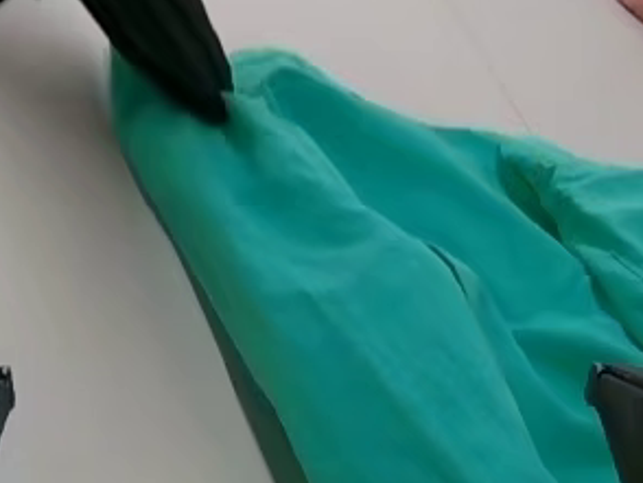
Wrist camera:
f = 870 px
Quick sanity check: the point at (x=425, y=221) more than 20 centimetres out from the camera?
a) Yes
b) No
a
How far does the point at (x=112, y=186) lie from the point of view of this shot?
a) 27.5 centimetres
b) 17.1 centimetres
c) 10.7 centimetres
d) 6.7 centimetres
a
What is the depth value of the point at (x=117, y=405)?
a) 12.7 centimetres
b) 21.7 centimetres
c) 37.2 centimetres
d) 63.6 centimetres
b
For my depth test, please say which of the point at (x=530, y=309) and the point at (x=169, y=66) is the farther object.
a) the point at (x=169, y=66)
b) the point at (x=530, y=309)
b
